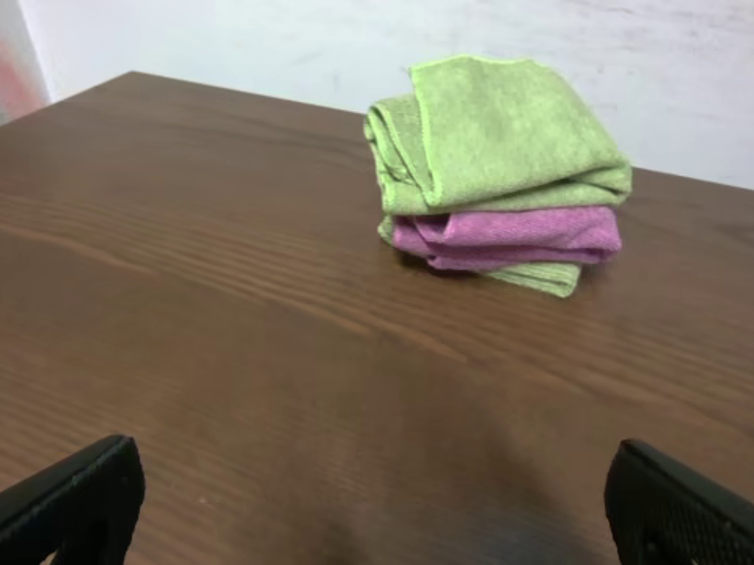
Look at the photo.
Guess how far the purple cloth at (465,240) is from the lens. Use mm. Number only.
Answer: 321
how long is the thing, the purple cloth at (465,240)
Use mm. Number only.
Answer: 148
